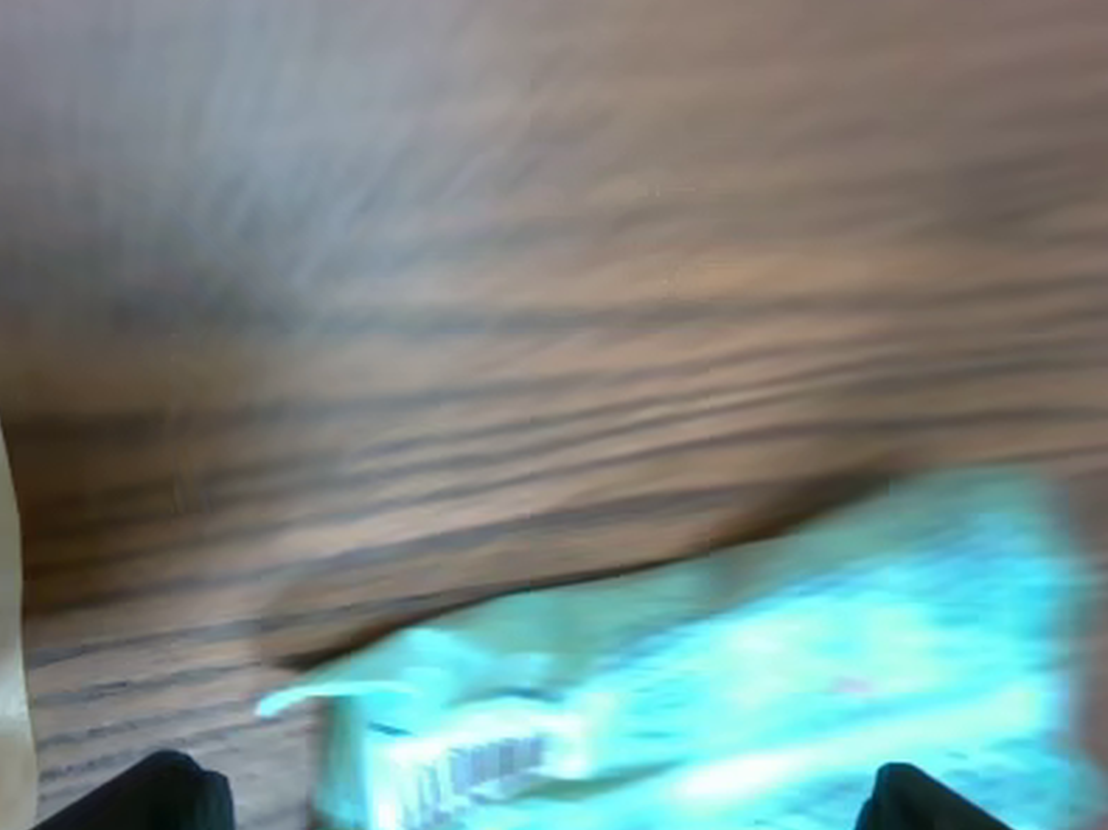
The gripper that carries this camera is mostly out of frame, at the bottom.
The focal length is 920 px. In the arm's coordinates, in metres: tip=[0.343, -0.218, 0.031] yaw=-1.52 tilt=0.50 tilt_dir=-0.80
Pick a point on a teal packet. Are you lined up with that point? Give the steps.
Teal packet: at (607, 747)
Spot straight below the gripper: (456, 721)
Gap right in the picture: about 0.021 m
Gap up in the picture: about -0.006 m
Picture right, in the arm's axes = (cos(yaw), sin(yaw)) = (cos(-1.52), sin(-1.52)) = (0.051, -0.999)
Picture up, in the arm's axes = (-sin(yaw), cos(yaw)) = (0.999, 0.051)
Move = gap right * picture right + gap up * picture up = 0.021 * (0.051, -0.999) + (-0.006) * (0.999, 0.051) = (-0.005, -0.021) m
Target = tip + move = (0.343, -0.218) + (-0.005, -0.021) = (0.338, -0.239) m
Distance to move = sqrt((-0.005)^2 + (-0.021)^2) = 0.022 m
Lined up (within 0.02 m)? 0.022 >= 0.02, so no
